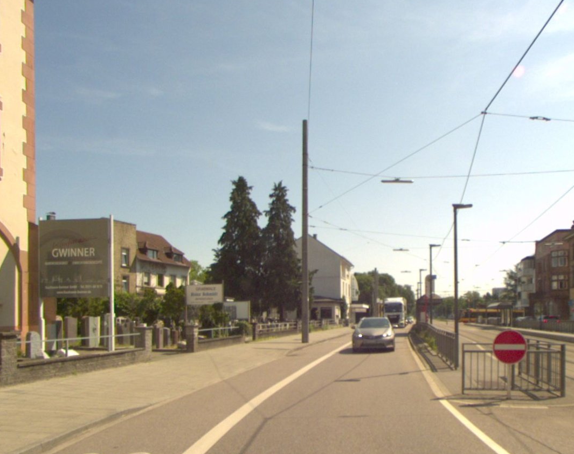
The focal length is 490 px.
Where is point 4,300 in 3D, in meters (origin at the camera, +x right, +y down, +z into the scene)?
(-7.51, 2.11, 14.19)

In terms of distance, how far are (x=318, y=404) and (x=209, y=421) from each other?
201 centimetres

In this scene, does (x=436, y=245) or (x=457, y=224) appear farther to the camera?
(x=436, y=245)

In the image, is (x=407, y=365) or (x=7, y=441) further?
(x=407, y=365)

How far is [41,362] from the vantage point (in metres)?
12.5

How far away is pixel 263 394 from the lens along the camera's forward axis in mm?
10062

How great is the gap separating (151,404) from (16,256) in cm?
752

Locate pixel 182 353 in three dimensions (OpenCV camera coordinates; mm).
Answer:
(-3678, 4619, 17876)

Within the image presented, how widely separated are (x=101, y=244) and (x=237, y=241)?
38.6m

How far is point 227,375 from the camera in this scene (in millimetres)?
13835

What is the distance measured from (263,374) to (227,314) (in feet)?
42.8

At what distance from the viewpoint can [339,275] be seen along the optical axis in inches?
2814

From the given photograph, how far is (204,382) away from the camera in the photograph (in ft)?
41.2

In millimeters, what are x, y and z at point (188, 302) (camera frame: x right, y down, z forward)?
(-4755, 3914, 25199)

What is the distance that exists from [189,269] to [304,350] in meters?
46.6

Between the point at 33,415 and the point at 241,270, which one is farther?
the point at 241,270

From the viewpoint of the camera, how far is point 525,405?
768cm

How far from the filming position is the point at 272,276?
49.5 metres

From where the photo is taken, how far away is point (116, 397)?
32.7 ft

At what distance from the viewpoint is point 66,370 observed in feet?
37.5

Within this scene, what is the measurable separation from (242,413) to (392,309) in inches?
2204

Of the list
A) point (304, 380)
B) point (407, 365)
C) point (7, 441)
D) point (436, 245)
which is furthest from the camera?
point (436, 245)

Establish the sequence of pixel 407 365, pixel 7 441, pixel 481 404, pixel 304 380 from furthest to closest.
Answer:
pixel 407 365
pixel 304 380
pixel 481 404
pixel 7 441
